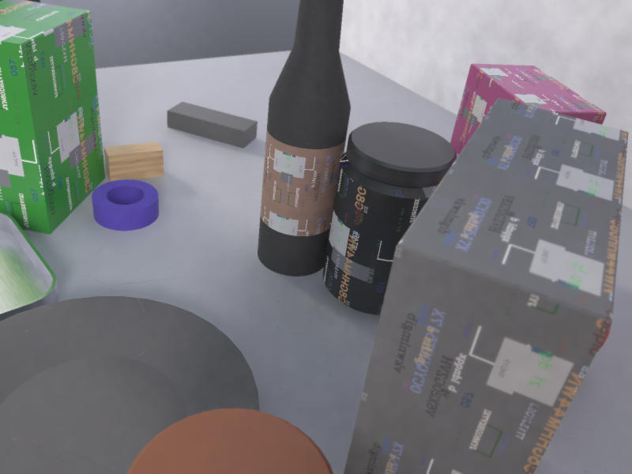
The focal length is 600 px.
larger camera distance the box @ (495, 300) or point (301, 253) = point (301, 253)
3D distance between the block @ (212, 124) and point (112, 415) = 39 centimeters
depth of the block @ (212, 124) = 67 centimeters
lens-to-jar @ (378, 205) distance = 41 centimeters
farther from lens, point (80, 114) or point (112, 415) = point (80, 114)
point (623, 229) depth (from camera) = 62 centimeters
